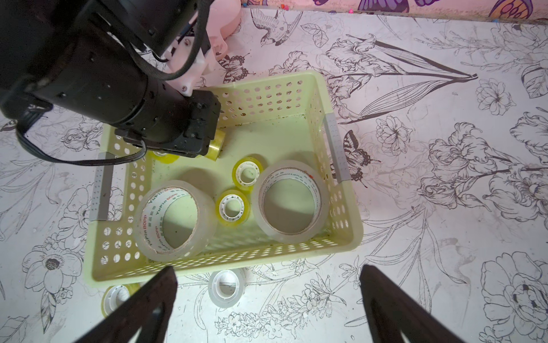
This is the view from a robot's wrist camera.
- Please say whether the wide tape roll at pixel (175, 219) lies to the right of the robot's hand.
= No.
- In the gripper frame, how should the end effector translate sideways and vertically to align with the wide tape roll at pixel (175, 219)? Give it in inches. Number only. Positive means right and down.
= (-5.6, 4.2)
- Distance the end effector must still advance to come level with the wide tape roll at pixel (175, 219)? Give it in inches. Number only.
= 6.5
